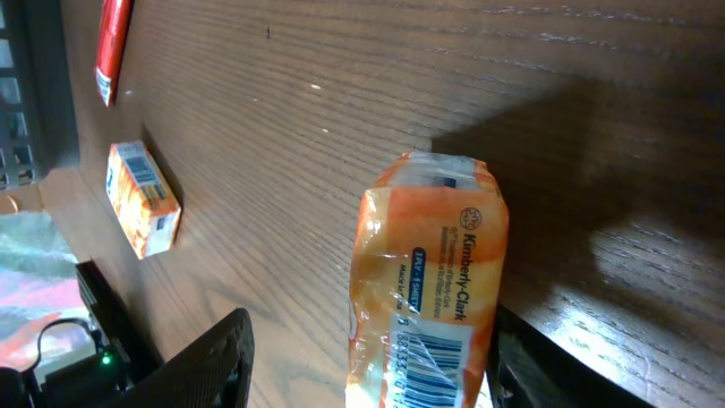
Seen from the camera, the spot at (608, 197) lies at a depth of 8.7 cm.
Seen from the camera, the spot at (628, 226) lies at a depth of 8.5 cm.
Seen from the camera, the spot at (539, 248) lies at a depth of 10.0 cm.
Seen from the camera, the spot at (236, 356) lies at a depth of 8.6 cm.
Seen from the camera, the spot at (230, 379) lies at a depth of 8.3 cm.
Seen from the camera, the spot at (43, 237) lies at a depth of 81.3 cm.
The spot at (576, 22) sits 8.4 cm from the camera.
